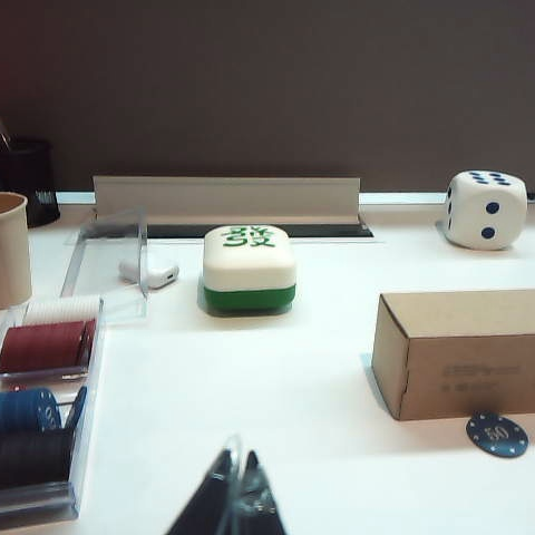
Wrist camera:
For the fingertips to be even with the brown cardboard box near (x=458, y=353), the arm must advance 199 mm.
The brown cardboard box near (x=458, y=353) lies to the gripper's right.
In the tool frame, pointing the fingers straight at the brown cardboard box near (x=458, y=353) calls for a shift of 120 mm right and 129 mm down.
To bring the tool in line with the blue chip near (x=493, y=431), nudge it right.
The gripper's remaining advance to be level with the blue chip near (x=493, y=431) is 181 mm.
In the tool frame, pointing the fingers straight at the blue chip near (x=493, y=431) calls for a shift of 146 mm right and 180 mm down.
